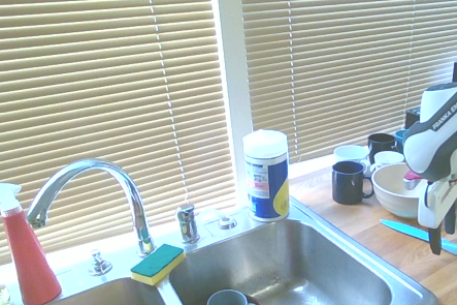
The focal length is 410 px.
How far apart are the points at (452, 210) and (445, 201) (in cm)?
10.8
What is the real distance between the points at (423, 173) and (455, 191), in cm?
22.8
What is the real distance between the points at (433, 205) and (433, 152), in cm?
16.1
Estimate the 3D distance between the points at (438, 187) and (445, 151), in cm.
17.3
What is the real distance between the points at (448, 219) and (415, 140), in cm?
32.8
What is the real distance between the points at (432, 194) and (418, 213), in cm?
4.7
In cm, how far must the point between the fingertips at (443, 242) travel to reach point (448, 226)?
4.3
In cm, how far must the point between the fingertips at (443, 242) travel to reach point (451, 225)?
4.5
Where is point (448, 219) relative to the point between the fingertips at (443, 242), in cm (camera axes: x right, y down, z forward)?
1.8, -4.7, 1.6
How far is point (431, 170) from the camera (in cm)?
65.2
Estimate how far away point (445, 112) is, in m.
0.599
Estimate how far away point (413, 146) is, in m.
0.668
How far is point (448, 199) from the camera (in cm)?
81.5
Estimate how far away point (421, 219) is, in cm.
78.2
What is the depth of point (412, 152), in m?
0.671
